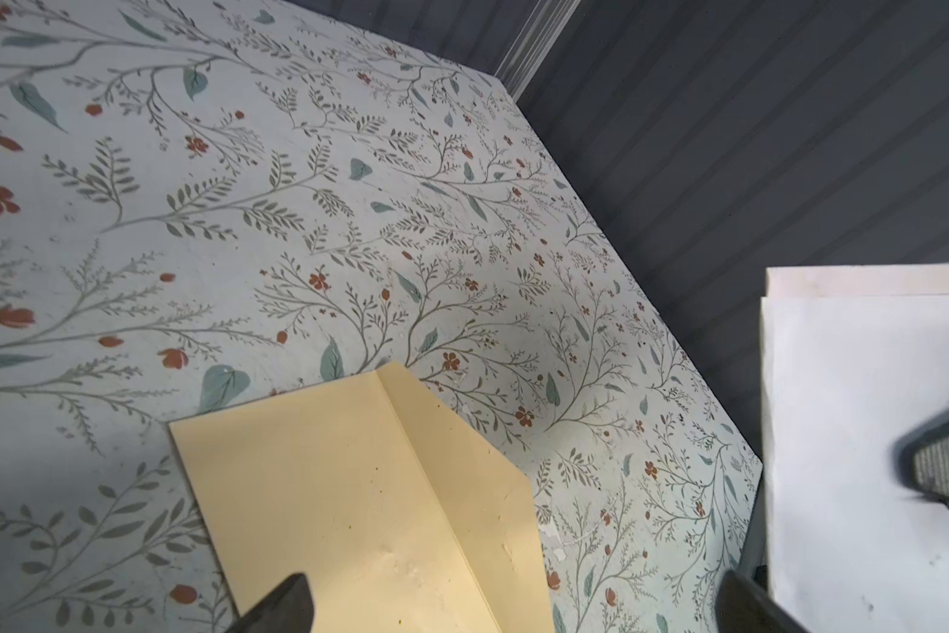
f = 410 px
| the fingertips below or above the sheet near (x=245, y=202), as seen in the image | below |
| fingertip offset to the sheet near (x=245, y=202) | 176 millimeters left / 55 millimeters up / 229 millimeters forward |
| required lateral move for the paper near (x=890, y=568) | right |
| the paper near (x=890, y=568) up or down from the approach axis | down |
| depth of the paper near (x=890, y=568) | 151 millimeters |
